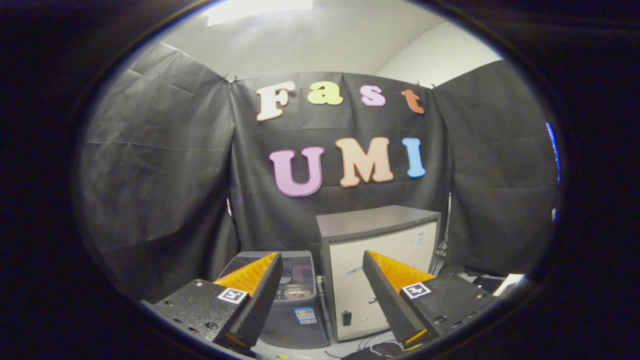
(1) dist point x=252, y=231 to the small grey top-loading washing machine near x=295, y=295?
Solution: Best guess: 19.0 in.
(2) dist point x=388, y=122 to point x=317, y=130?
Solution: Best guess: 18.7 in.
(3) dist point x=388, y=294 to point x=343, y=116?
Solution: Best guess: 38.4 in.
